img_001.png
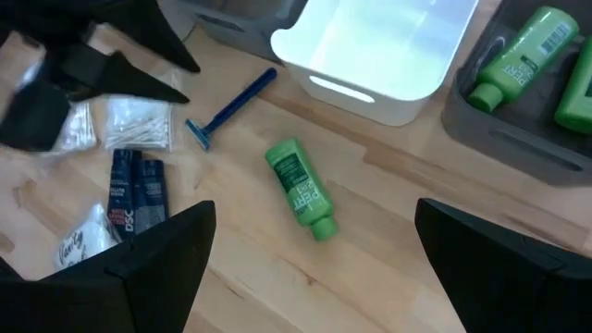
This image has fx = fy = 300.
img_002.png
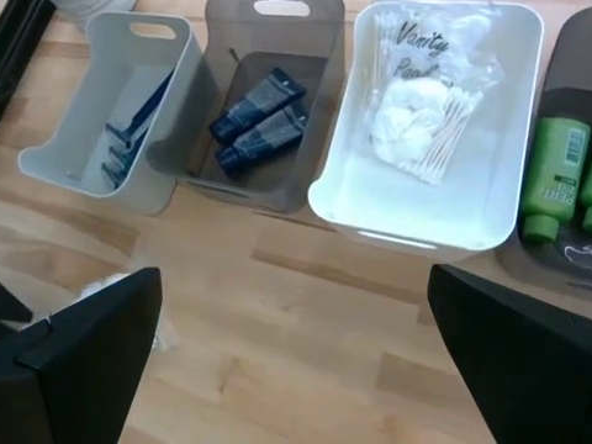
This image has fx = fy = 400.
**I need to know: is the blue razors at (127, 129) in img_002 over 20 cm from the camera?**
yes

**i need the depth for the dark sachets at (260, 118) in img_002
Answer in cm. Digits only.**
40.3

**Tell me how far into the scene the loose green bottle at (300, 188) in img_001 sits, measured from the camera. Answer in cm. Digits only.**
27.2

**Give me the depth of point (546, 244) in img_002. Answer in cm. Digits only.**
33.0

